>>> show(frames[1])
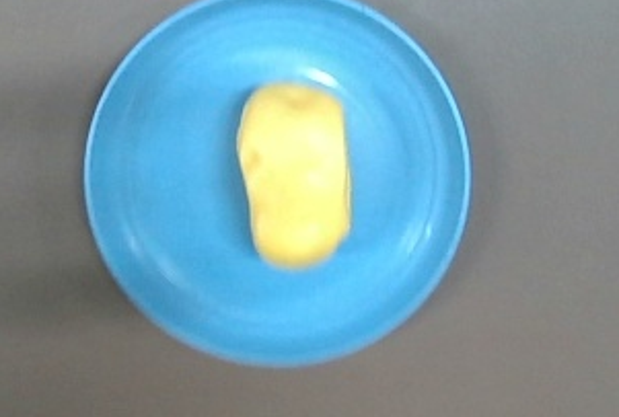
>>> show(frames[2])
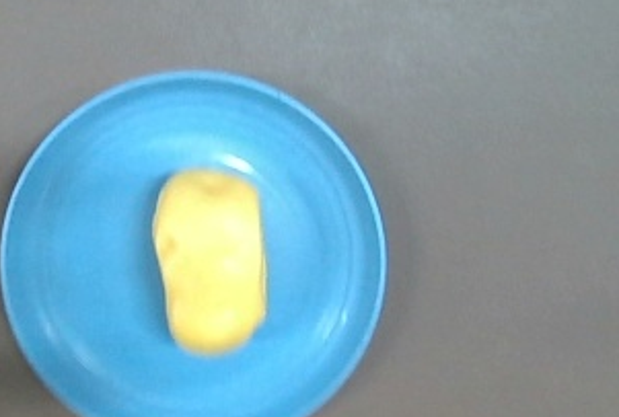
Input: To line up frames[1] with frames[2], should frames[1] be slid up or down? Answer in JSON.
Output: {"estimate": "down"}
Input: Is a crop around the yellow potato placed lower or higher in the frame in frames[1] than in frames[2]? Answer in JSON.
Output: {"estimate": "higher"}
